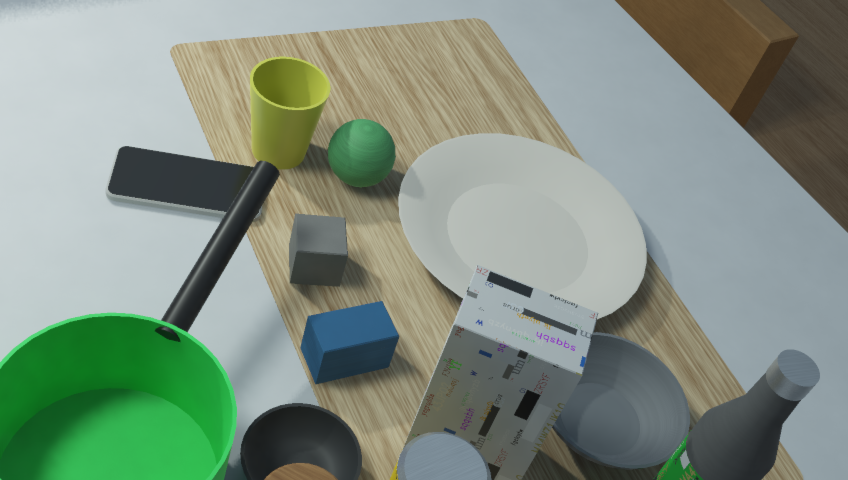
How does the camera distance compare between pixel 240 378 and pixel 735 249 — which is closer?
pixel 240 378

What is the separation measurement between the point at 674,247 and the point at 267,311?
438 mm

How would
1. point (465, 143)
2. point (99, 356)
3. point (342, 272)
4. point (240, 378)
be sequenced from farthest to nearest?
point (465, 143), point (342, 272), point (240, 378), point (99, 356)

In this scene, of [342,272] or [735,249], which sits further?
[735,249]

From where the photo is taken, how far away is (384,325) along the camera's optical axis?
0.884 metres

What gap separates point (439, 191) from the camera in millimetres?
1062

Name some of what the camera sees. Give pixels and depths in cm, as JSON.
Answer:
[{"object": "box", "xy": [506, 370], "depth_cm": 74.9}, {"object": "ball", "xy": [361, 153], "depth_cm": 100.5}]

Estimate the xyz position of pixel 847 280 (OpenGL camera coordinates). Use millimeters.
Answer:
(452, -43, -1129)

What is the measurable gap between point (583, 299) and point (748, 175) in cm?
32.8

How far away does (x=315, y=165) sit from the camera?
3.477 ft

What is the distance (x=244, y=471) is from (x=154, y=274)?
22.3 cm

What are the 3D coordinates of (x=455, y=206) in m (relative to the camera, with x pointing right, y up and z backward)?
(0.032, 0.034, -1.061)

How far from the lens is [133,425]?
32.24 inches

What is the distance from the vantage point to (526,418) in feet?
2.554

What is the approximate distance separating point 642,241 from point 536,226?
0.106m

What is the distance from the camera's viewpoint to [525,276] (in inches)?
40.10

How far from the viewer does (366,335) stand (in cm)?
87.3

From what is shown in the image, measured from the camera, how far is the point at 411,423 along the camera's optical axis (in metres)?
0.882
